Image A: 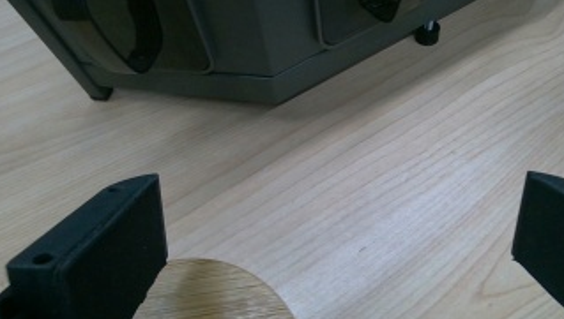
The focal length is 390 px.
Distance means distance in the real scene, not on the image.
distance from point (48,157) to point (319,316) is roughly 18.9 centimetres
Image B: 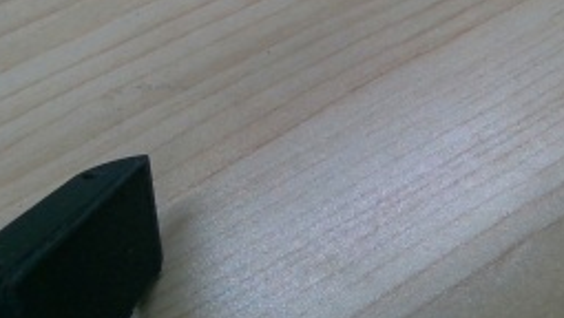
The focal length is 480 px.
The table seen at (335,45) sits 13.9 centimetres from the camera.
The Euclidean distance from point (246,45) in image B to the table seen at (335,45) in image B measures 2.6 centimetres.
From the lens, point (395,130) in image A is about 22.0 centimetres away.
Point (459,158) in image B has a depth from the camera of 11.9 centimetres.
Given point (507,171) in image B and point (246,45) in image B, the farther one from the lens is point (246,45) in image B.
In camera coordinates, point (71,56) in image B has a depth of 14.8 centimetres.
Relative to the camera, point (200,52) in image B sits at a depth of 14.3 centimetres.
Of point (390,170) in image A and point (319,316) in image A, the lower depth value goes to point (319,316) in image A.
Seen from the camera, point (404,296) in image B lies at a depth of 10.6 centimetres.
